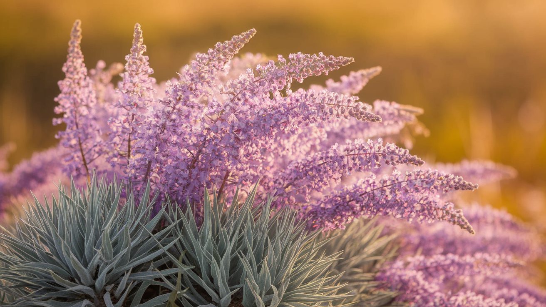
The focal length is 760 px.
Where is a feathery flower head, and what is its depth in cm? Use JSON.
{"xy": [78, 111], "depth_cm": 72.2}
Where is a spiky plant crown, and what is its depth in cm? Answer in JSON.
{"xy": [251, 257], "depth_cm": 58.7}
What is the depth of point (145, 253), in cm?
60.2
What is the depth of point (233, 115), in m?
0.615
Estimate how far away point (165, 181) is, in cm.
64.0
